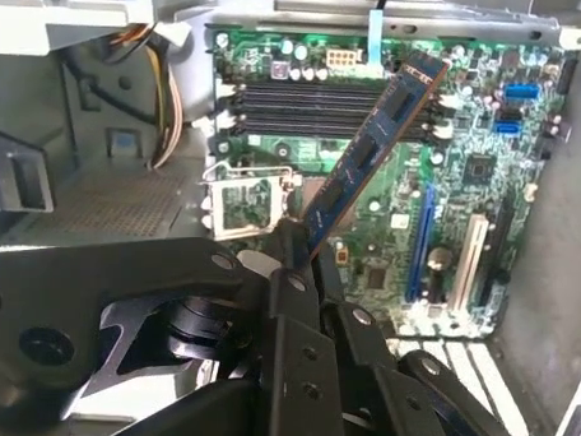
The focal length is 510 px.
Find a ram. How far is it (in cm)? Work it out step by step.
Pixel: (380, 128)
Edges: (308, 239), (430, 56)
Size in the image = √((430 - 308)² + (239 - 56)²) = 220 px
True size ≈ 5.9 cm
Depth = focal length × true size / size in the image = 510 × 5.9 / 220 = 13.7 cm
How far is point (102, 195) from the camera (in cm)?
31.8
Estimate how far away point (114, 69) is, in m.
0.353
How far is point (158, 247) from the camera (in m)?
0.103
